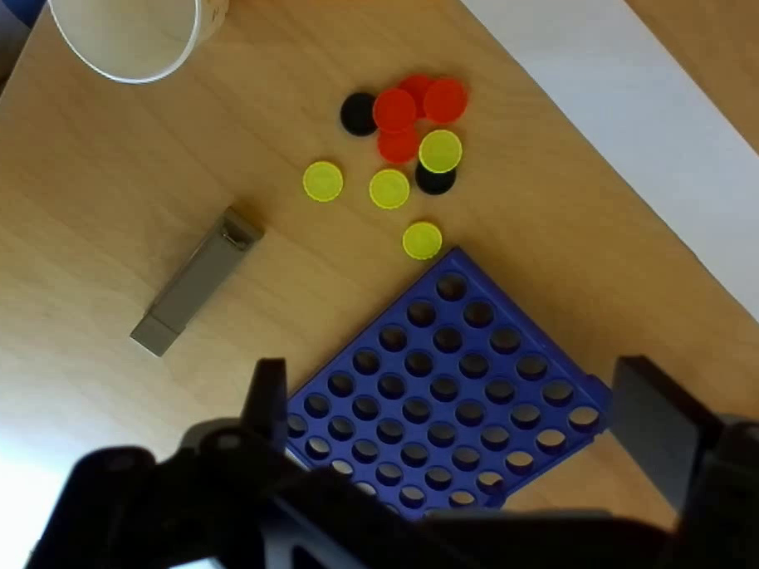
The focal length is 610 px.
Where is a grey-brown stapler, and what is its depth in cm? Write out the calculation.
Location: (198, 278)
Edge pixels: (143, 347), (246, 219)
Size in the image = sqrt((246 - 143)^2 + (347 - 219)^2) = 164 px
True size ≈ 13.8 cm
Depth = focal length * true size / size in the image = 610 * 13.8 / 164 = 51.3 cm
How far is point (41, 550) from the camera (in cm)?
8.7
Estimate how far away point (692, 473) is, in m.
0.127
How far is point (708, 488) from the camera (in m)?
0.093
